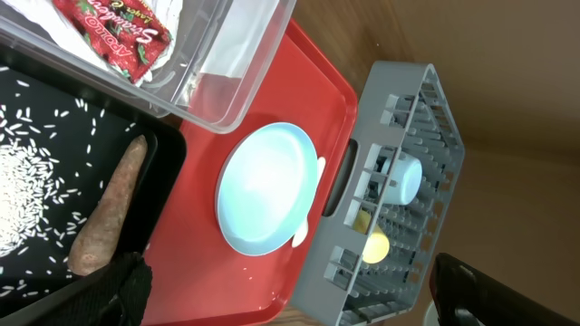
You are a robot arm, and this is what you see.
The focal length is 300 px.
[request] What distance is there between the spot at <497, 84> and the spot at <307, 117>? [centimetres]
[reply] about 48.0 centimeters
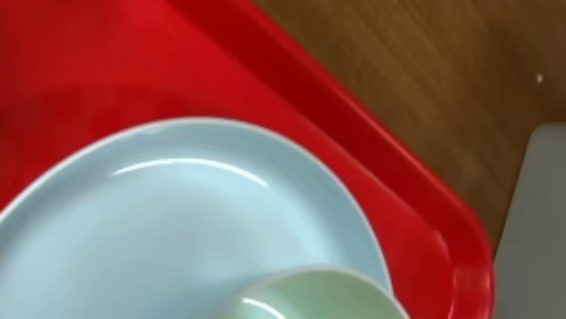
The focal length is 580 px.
[request] What distance is there between the spot at <145, 318> and the spot at <162, 57>? [centimetres]
[reply] about 9.0 centimeters
